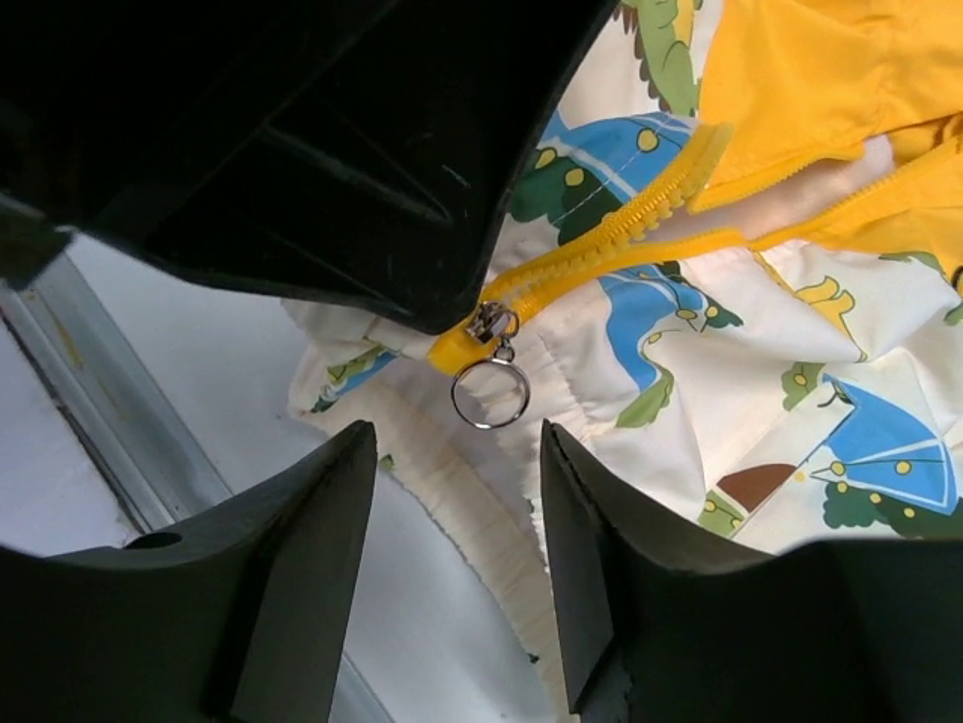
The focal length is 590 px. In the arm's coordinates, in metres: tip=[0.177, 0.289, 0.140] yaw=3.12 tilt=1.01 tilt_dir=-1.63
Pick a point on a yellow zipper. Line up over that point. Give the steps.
Yellow zipper: pixel (604, 249)
Spot straight below the gripper: (450, 438)
Error right in the image ≈ 0.030 m
Error up in the image ≈ 0.040 m
Image right, in the arm's axes = (cos(yaw), sin(yaw)) = (cos(3.12), sin(3.12)) = (-1.000, 0.022)
Image up, in the arm's axes = (-sin(yaw), cos(yaw)) = (-0.022, -1.000)
Move = error right * image right + error up * image up = 0.030 * (-1.000, 0.022) + 0.040 * (-0.022, -1.000) = (-0.031, -0.039) m
New position = tip + move = (0.177, 0.289) + (-0.031, -0.039) = (0.146, 0.250) m
Length of the move = sqrt((-0.031)^2 + (-0.039)^2) = 0.050 m
Lined up already (within 0.02 m)? 0.050 >= 0.02, so no
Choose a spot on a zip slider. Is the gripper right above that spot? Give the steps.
Zip slider: pixel (492, 323)
Spot straight below the gripper: (450, 438)
Error right in the image ≈ 0.008 m
Error up in the image ≈ 0.026 m
Image right, in the arm's axes = (cos(yaw), sin(yaw)) = (cos(3.12), sin(3.12)) = (-1.000, 0.022)
Image up, in the arm's axes = (-sin(yaw), cos(yaw)) = (-0.022, -1.000)
Move = error right * image right + error up * image up = 0.008 * (-1.000, 0.022) + 0.026 * (-0.022, -1.000) = (-0.009, -0.026) m
New position = tip + move = (0.177, 0.289) + (-0.009, -0.026) = (0.168, 0.263) m
Length of the move = sqrt((-0.009)^2 + (-0.026)^2) = 0.028 m
Lined up (within 0.02 m)? 0.028 >= 0.02, so no
